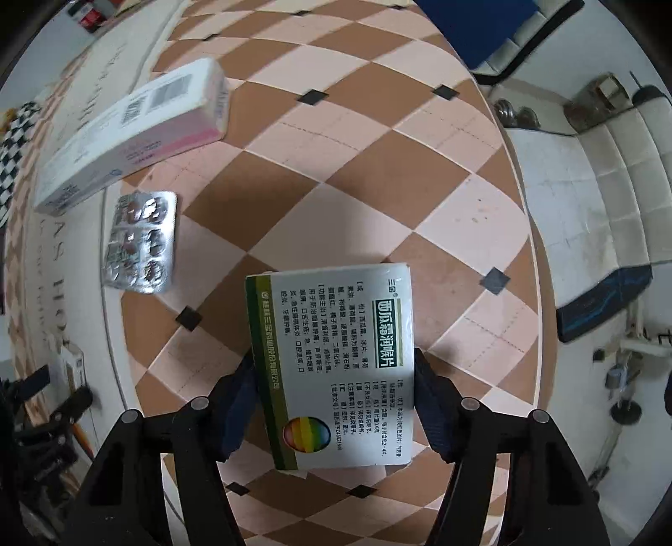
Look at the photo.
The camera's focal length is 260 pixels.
(1) Is the spot at (308, 357) set back farther from the camera than the silver blister pack? Return a boolean. If something is missing from the image, reply none.
Solution: false
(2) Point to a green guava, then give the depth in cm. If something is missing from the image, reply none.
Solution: none
